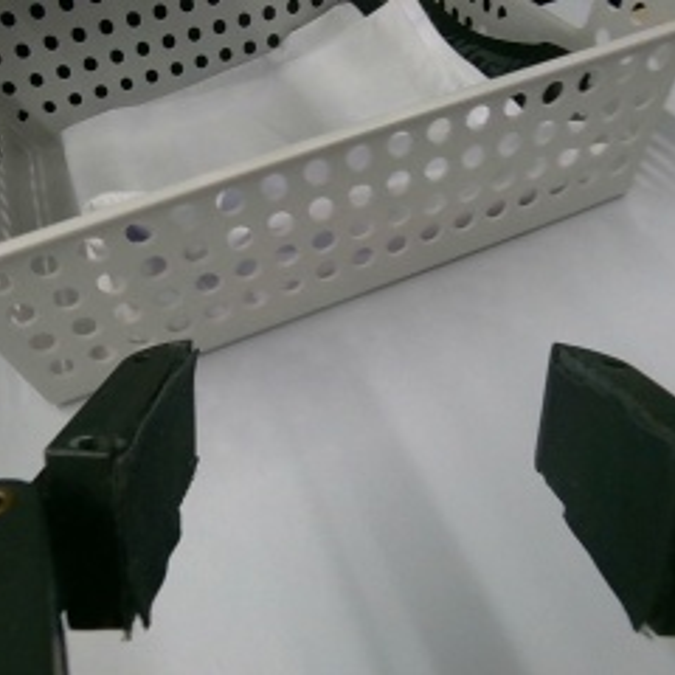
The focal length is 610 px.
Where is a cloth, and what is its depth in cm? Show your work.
Position in the image: (277, 85)
Opposite edges: (67, 160), (437, 34)
Size in pixels = √((437 - 67)² + (160 - 34)²) = 391 px
True size ≈ 21.3 cm
Depth = focal length × true size / size in pixels = 610 × 21.3 / 391 = 33.2 cm
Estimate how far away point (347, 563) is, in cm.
19.1
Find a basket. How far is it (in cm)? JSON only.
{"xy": [277, 240], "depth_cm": 21.5}
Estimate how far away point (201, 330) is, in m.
0.24
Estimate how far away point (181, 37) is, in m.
0.34
